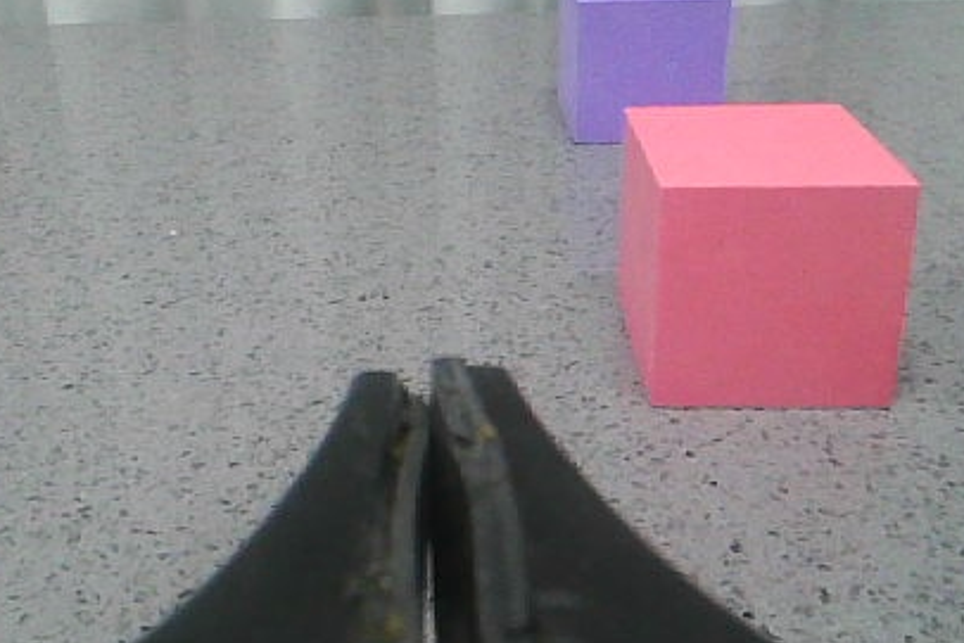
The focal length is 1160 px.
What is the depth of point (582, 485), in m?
0.09
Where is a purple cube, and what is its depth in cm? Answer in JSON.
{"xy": [642, 32], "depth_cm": 46.3}
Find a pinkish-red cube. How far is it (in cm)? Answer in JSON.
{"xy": [768, 212], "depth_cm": 27.6}
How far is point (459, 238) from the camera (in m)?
0.40
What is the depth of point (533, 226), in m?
0.40
